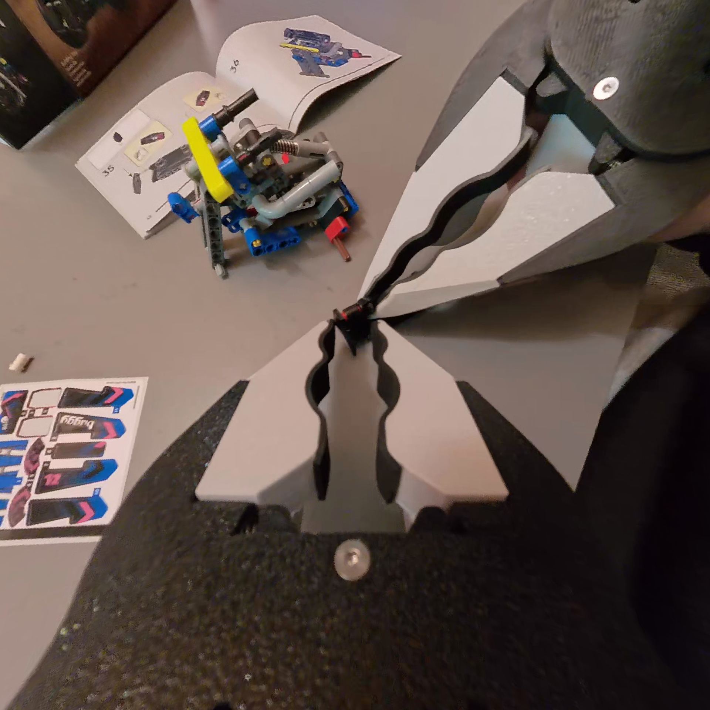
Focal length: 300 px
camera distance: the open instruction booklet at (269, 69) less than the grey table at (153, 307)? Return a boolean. false
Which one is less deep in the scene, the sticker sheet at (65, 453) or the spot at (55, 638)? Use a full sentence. Looking at the sticker sheet at (65, 453) and the spot at (55, 638), what sits nearer the lens is the spot at (55, 638).
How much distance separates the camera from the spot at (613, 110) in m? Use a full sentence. The camera sees the spot at (613, 110) at a depth of 0.093 metres.
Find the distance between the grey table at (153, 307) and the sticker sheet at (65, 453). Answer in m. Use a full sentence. The distance of the grey table at (153, 307) from the sticker sheet at (65, 453) is about 0.089 metres.
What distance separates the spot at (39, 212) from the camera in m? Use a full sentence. The distance between the lens and the spot at (39, 212) is 0.214 metres.
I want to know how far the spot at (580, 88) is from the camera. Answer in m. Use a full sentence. The camera is separated from the spot at (580, 88) by 0.096 metres.
